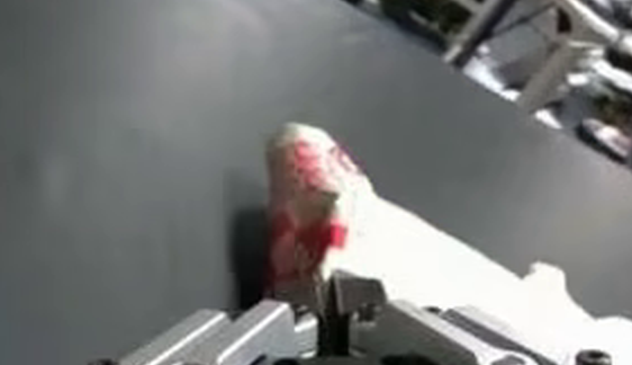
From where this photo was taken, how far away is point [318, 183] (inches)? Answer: 9.9in
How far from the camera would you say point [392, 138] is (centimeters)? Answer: 41.7cm
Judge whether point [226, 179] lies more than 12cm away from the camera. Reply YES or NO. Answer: YES
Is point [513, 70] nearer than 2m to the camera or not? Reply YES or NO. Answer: NO
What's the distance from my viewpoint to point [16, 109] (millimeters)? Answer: 238mm
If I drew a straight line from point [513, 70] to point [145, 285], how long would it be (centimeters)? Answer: 313.3cm
